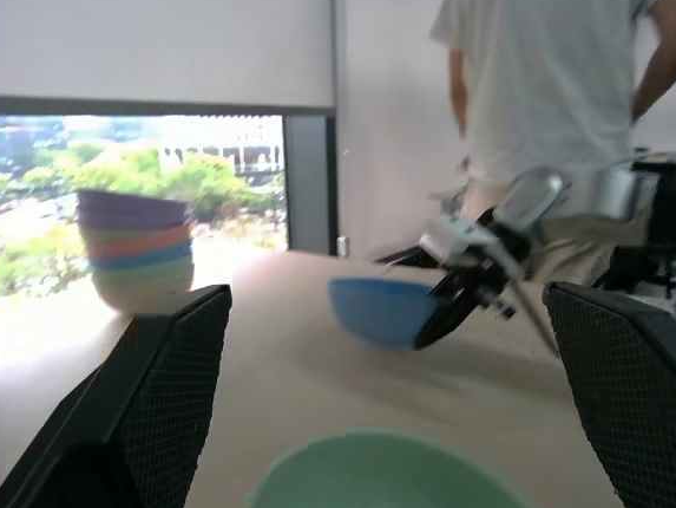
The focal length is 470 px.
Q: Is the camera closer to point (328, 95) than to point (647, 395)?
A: Nope.
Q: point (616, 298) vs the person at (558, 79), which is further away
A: The person at (558, 79).
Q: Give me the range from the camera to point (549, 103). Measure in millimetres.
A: 928 mm.
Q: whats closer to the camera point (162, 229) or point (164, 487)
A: Point (164, 487).
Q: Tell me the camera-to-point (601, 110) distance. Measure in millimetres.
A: 919 mm.
